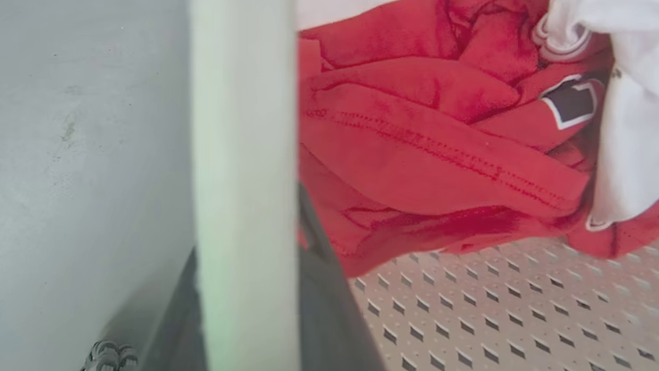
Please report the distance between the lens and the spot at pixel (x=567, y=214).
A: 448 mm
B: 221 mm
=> B: 221 mm
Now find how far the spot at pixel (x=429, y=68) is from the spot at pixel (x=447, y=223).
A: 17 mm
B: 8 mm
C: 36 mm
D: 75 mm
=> D: 75 mm
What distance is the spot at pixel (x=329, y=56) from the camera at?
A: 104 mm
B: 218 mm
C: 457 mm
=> B: 218 mm
